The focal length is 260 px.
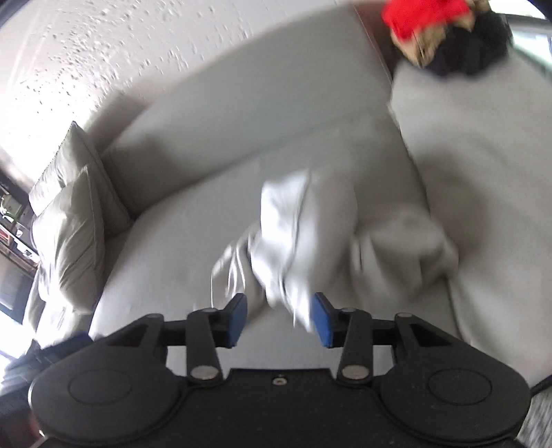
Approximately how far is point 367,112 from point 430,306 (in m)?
0.40

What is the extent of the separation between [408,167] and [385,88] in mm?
220

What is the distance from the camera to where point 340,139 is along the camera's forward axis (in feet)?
1.45

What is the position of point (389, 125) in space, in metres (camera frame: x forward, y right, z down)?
(0.404, 0.190, -0.204)

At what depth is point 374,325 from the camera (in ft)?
0.28

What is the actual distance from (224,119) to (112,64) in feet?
1.54

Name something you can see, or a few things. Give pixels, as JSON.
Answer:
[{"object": "white garment", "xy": [304, 234]}]

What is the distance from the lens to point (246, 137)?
22.22 inches

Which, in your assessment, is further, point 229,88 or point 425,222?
point 229,88

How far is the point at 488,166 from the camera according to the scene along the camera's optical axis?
21.2cm

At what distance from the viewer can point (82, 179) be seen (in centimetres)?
59.7

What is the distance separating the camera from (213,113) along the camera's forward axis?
0.55 m

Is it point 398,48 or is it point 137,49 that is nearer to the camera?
point 398,48

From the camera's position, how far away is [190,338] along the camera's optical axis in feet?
0.23

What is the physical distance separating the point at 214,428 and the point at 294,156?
48.0cm

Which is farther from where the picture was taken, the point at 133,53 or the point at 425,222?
the point at 133,53

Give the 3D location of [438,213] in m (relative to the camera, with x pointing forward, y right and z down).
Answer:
(0.268, 0.185, -0.030)

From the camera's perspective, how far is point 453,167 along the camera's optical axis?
10.25 inches
